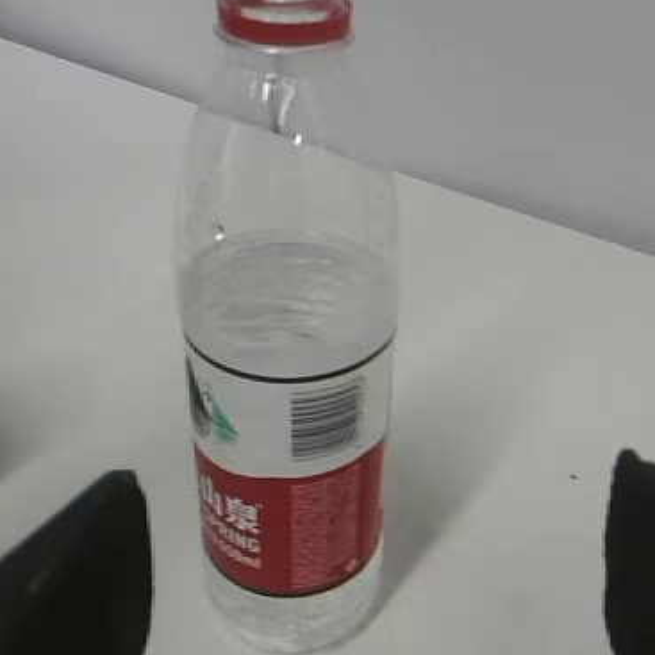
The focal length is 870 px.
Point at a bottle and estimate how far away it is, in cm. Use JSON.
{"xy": [284, 352], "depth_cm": 22.4}
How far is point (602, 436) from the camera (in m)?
0.404
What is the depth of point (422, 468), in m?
0.381
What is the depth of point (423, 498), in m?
0.367
